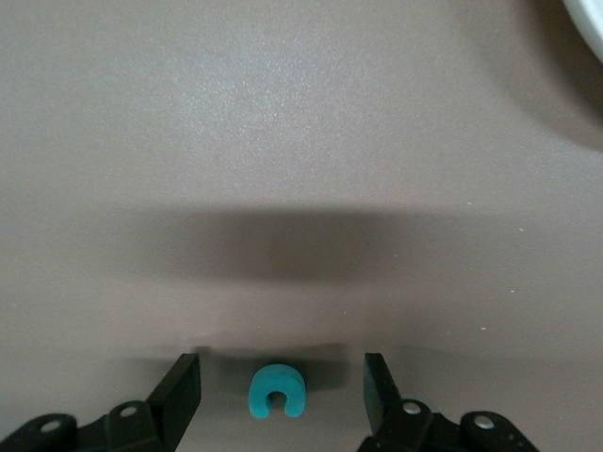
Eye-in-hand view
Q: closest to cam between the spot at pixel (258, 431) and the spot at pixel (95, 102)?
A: The spot at pixel (95, 102)
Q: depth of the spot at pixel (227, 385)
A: 16.3 cm
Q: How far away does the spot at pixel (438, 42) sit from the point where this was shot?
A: 14.4 cm
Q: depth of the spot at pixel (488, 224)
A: 15.6 cm
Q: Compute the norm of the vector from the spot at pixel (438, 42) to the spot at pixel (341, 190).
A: 7.0 cm
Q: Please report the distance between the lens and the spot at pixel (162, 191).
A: 14.9 cm
